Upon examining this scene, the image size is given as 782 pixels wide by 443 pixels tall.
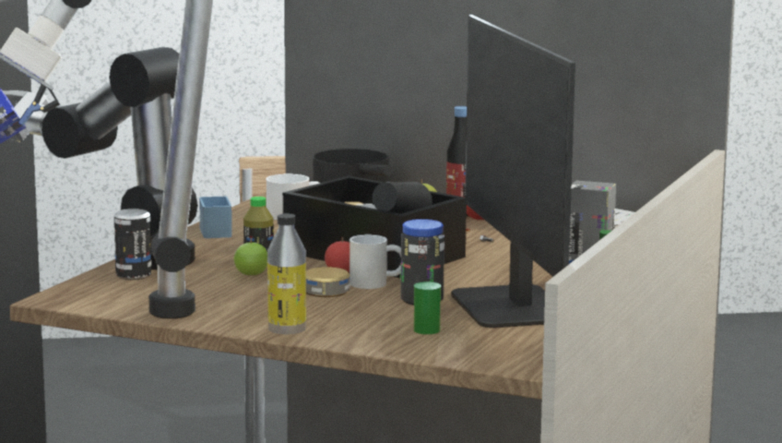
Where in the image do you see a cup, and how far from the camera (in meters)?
(401, 197), 3.349 meters

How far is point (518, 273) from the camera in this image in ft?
10.062

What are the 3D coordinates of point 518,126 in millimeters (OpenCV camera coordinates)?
(217, -161, 2991)

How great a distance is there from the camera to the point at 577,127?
377.3 centimetres

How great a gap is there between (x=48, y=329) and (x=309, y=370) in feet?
6.750

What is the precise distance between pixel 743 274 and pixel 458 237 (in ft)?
10.226

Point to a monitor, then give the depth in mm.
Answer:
(518,166), 3002 mm

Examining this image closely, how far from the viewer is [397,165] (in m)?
3.963

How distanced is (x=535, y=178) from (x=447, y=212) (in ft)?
1.545

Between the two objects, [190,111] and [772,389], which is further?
[772,389]

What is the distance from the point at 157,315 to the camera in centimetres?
302.9

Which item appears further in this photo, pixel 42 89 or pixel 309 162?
pixel 309 162

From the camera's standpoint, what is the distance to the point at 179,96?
2.961m

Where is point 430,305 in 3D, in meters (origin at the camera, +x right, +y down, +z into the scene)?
(0.066, 0.141, 2.941)

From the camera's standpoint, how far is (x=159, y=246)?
9.830 ft

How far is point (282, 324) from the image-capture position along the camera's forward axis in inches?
115.93

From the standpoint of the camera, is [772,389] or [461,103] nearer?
[461,103]

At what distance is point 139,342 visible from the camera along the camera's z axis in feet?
19.536

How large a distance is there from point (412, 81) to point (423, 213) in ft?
2.186
